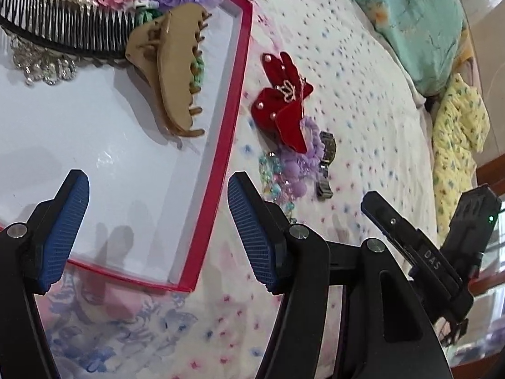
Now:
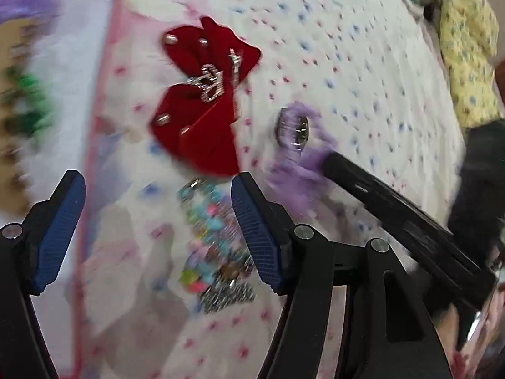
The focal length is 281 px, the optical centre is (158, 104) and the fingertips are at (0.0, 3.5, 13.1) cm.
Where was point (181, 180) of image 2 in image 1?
[262, 150]
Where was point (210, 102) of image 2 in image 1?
[288, 102]
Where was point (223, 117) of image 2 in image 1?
[295, 114]
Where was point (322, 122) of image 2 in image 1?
[341, 146]
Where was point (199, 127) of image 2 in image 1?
[281, 115]
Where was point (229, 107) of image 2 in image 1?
[299, 109]
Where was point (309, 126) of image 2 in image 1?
[336, 145]
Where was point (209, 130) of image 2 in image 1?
[287, 118]
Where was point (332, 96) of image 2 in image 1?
[350, 133]
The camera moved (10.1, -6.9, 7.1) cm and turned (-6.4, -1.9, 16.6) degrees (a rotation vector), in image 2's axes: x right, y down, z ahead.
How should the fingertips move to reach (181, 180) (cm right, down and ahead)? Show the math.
Same point in image 1: (262, 150)
Lens distortion: too large to triangulate
Estimated depth: about 18.9 cm
Right of the camera: about 1.6 cm
Down from the camera: about 5.3 cm
From the fingertips = (right, down, depth) - fingertips = (1.6, 5.3, 18.9) - (0.0, 3.5, 13.1) = (1.6, 1.8, 5.8) cm
Between the fingers? no
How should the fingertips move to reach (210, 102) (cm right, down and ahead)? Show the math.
Same point in image 1: (288, 102)
Lens distortion: too large to triangulate
Estimated depth: about 19.3 cm
Right of the camera = (x - centre x) * depth / focal length = (210 - 158) * 19.3 / 281 = 3.6 cm
Down from the camera = (y - centre y) * depth / focal length = (102 - 104) * 19.3 / 281 = -0.1 cm
From the fingertips = (right, down, depth) - fingertips = (3.6, -0.1, 19.3) - (0.0, 3.5, 13.1) = (3.6, -3.6, 6.2) cm
Between the fingers? no
